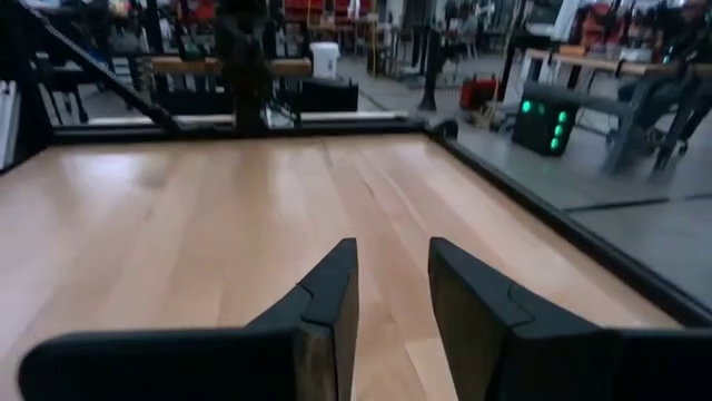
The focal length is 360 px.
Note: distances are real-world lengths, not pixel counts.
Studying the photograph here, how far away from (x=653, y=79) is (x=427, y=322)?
3.757m

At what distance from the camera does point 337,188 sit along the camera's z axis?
0.521 m

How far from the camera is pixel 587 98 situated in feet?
10.625

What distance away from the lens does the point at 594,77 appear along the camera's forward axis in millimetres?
3663

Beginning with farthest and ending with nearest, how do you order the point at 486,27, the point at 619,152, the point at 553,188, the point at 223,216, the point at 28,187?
the point at 486,27 → the point at 619,152 → the point at 553,188 → the point at 28,187 → the point at 223,216

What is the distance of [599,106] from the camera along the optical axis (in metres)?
3.186

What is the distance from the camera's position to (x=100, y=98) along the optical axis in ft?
10.869

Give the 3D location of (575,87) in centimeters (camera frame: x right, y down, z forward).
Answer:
(229.7, -117.6, 369.1)

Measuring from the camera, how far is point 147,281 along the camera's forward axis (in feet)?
1.075

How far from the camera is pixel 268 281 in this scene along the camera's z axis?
33.4 cm

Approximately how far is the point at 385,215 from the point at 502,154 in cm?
338.5

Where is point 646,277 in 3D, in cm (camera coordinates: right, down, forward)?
(27.7, 7.2, 33.6)

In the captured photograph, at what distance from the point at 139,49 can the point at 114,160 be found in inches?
67.51

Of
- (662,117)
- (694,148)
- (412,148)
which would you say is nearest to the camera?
(412,148)

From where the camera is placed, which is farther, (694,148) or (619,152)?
(694,148)

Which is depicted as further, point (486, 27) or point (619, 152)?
point (486, 27)

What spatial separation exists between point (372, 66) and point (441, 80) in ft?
3.722

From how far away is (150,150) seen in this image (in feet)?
2.090

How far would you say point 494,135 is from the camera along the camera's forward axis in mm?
4076

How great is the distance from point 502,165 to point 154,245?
3.248 meters

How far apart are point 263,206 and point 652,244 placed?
253.9 cm

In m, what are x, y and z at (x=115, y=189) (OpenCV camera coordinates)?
(-0.328, -0.015, 0.491)

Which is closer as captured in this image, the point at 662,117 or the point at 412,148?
the point at 412,148
